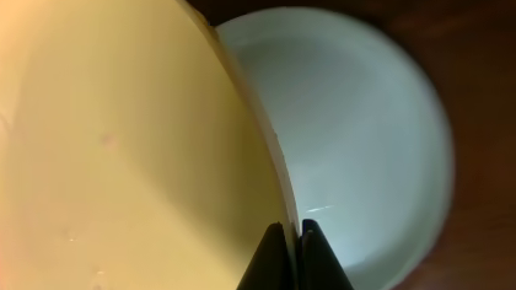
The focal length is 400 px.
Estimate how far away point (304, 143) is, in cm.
25.0
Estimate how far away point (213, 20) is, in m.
0.266
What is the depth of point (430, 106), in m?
0.232
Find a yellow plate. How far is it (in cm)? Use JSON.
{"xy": [90, 145], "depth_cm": 12.5}
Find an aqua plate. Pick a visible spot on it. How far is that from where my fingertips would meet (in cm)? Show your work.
Where the fingertips would meet: at (281, 254), depth ≈ 9.5 cm
Aqua plate: at (354, 134), depth ≈ 24.5 cm
Ahead = object depth − fingertip depth = 24.5 − 9.5 = 15.0 cm
Right of the fingertips ≈ 4.4 cm
Down from the fingertips ≈ -1.8 cm
Total distance = √(ahead² + right² + down²) = √(15.0² + 4.4² + (-1.8)²) = 15.7 cm
